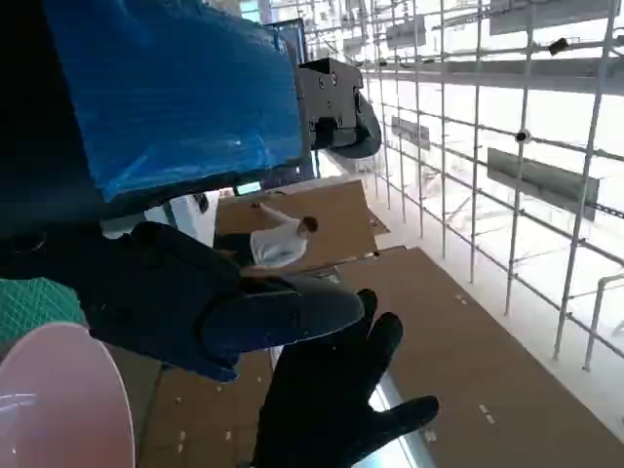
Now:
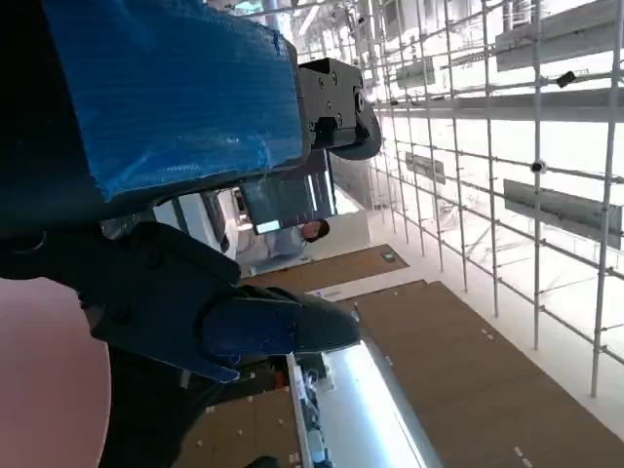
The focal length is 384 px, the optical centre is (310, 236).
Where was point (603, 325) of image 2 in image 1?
[570, 293]
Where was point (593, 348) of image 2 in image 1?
[559, 315]
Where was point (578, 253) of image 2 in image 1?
[554, 223]
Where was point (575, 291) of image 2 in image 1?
[547, 260]
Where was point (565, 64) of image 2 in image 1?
[559, 31]
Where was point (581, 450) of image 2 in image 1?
[539, 407]
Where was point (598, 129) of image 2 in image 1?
[585, 99]
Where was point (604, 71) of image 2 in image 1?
[597, 40]
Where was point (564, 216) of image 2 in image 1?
[543, 187]
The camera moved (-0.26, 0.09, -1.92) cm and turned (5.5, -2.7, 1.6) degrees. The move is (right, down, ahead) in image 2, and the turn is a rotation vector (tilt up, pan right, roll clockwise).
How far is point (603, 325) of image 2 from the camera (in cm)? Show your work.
In image 1: (570, 293)
Lens distortion: small
Corrected for the turn = (570, 293) rotated by (-5.5, 2.7, -1.6) degrees = (605, 326)
Shift in x = 605 − 603 = 2 px, too small to triangulate
Depth ≈ 278.3 cm
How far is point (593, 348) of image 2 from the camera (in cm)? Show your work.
In image 1: (559, 315)
Lens distortion: small
Corrected for the turn = (559, 315) rotated by (-5.5, 2.7, -1.6) degrees = (595, 350)
Shift in x = 595 − 593 = 2 px, too small to triangulate
Depth ≈ 288.1 cm
